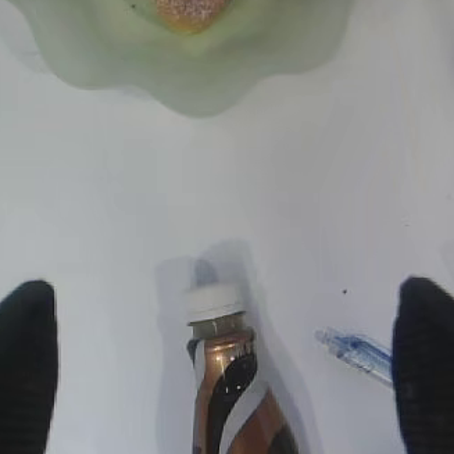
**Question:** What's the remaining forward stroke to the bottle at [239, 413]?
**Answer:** 17cm.

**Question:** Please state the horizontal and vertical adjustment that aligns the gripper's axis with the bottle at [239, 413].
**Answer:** 1cm right, 18cm down.

